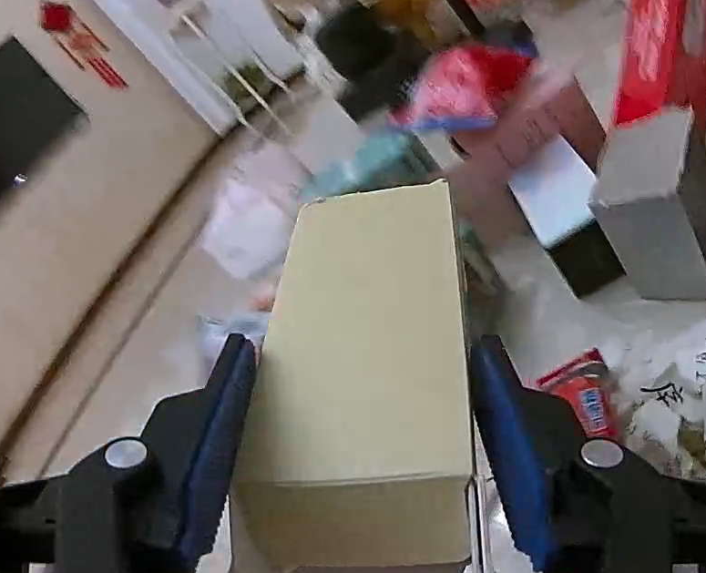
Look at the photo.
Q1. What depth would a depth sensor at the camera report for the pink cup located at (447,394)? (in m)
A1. pink cup not found

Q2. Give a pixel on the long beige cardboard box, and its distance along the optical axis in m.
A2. (369,335), 0.12 m

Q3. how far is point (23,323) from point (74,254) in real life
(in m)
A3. 0.53

